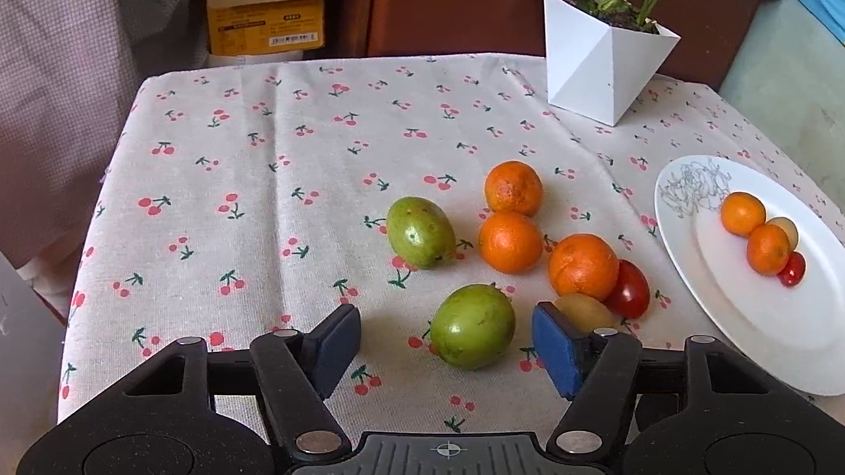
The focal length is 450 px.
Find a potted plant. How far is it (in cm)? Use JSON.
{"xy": [605, 48], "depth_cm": 27.7}
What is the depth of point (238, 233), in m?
0.18
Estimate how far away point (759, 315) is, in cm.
20.0
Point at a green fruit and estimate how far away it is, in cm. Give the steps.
Pixel: (473, 327)
Opposite edges: (449, 363), (498, 289)
Size in pixels = sqrt((498 - 449)^2 + (363 - 289)^2) = 89 px
Actual size ≈ 3.2 cm
Depth = focal length * actual size / size in pixels = 450 * 3.2 / 89 = 16.2 cm
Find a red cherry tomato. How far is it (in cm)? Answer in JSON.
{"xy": [628, 300], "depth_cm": 18.6}
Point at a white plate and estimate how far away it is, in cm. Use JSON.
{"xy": [810, 335], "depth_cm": 19.4}
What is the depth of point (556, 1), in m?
0.30
